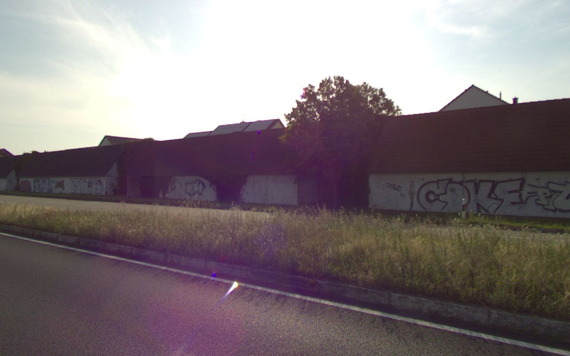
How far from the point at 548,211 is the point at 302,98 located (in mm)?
16477

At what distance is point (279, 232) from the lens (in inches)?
296

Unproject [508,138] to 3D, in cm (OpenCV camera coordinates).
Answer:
(1276, -223, 2628)

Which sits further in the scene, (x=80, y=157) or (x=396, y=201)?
(x=80, y=157)

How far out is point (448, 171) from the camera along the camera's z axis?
26.8 m

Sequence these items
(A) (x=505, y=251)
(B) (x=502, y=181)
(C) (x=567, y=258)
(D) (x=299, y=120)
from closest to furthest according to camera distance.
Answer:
1. (C) (x=567, y=258)
2. (A) (x=505, y=251)
3. (B) (x=502, y=181)
4. (D) (x=299, y=120)

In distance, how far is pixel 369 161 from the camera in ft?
108

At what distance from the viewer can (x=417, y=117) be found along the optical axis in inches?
1221

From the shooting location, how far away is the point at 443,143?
2840 centimetres

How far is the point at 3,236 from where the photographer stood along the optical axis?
1063cm

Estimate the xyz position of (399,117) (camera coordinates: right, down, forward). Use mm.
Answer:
(8190, -4286, 31978)

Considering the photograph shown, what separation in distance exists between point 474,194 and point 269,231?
2187 centimetres

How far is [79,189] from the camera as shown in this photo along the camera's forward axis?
180ft

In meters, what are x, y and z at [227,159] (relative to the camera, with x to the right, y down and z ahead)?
(-5.42, -1.65, 39.83)

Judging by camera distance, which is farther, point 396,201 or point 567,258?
point 396,201

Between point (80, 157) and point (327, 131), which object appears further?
point (80, 157)

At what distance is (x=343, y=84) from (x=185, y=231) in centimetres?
2612

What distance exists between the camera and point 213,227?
8.59m

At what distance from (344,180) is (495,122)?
11072 mm

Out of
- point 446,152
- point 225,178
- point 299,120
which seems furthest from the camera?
point 225,178

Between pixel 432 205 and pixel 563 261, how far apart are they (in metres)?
23.0

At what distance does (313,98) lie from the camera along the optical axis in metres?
31.1

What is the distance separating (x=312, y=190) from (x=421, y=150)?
31.9 ft
